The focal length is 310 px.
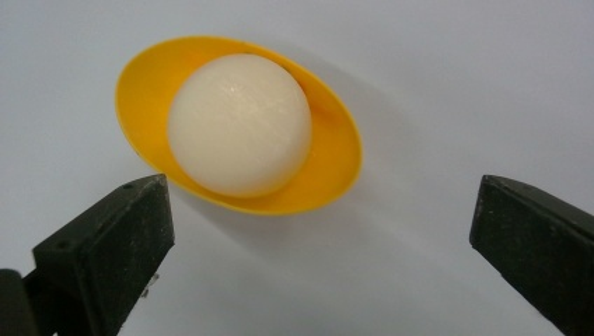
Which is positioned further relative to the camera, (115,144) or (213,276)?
(115,144)

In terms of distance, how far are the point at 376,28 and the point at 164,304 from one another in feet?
0.706

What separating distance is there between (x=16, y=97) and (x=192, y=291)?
211 mm

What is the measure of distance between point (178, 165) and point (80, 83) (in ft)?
0.479

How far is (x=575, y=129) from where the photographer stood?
16.4 centimetres

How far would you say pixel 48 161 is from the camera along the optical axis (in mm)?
216

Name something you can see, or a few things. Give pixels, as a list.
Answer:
- ball (240, 125)

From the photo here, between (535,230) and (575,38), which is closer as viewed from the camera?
(535,230)

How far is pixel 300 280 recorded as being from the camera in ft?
0.557

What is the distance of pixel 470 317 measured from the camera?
0.153 meters

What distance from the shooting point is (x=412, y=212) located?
0.168 m

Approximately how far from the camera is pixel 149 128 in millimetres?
158

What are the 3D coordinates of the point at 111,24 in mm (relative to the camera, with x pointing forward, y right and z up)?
(237, -145, 112)

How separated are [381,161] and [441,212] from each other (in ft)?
0.139

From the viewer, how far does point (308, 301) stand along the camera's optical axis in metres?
0.167

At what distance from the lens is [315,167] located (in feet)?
0.561

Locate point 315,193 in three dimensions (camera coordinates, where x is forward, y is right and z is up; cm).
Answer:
(16.2, 1.0, -1.4)

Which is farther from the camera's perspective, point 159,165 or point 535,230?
point 159,165
